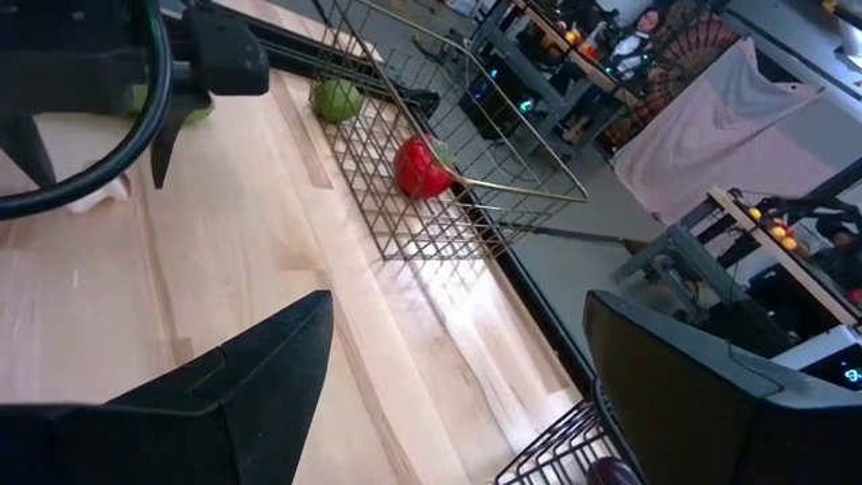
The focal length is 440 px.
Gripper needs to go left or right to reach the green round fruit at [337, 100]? Hmm, left.
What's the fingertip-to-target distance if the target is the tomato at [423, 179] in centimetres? That's about 36.4 cm.
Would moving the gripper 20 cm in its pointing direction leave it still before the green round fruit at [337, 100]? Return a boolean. true
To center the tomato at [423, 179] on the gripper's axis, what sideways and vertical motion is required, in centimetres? To center the tomato at [423, 179] on the tool axis, the gripper moves 1.8 cm to the left and 4.9 cm down.
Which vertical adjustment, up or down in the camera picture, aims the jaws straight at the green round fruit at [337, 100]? Head up to aim at the green round fruit at [337, 100].
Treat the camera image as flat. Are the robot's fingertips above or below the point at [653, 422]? In the camera image, the robot's fingertips are above the point at [653, 422].
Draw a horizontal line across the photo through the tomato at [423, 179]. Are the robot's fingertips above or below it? In the photo, the robot's fingertips are below the tomato at [423, 179].
